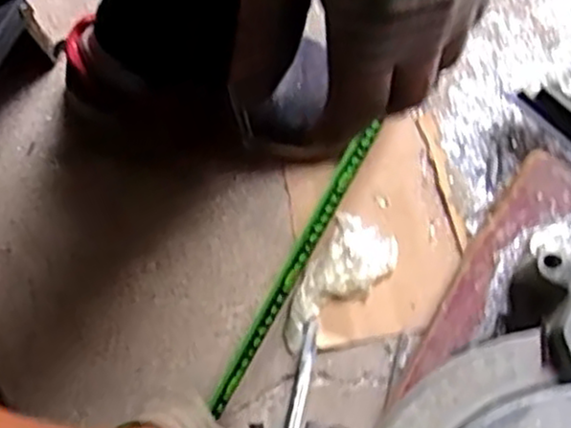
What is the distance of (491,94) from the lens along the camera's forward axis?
0.732 metres

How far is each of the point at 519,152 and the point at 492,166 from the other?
30 millimetres

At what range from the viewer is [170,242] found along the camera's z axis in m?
0.702

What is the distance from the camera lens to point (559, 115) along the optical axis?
688 mm

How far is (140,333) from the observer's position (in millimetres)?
673

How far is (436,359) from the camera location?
0.626 metres

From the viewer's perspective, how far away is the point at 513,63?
0.742 m

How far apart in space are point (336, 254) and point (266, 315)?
9.5 centimetres

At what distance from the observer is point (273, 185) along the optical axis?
70.5 cm

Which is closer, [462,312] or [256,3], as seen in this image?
[256,3]

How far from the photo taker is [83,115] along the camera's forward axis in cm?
73.3

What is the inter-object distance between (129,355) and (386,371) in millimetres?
225

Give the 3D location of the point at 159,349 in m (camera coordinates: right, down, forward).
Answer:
(-0.110, 0.119, 0.666)

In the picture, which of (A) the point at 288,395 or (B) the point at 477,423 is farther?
(A) the point at 288,395

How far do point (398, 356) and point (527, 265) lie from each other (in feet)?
0.450

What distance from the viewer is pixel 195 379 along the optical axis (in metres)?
0.659

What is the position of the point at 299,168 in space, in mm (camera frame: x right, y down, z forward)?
(13, -42, 703)

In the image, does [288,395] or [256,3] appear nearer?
[256,3]

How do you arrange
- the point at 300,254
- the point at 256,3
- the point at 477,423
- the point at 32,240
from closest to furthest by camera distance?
the point at 256,3 → the point at 477,423 → the point at 300,254 → the point at 32,240

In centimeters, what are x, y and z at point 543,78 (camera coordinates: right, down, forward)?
(25.8, -13.5, 73.8)

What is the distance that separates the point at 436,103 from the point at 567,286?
0.238 metres

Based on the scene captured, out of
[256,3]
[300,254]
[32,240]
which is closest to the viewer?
[256,3]

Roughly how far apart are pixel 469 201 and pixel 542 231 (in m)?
0.077
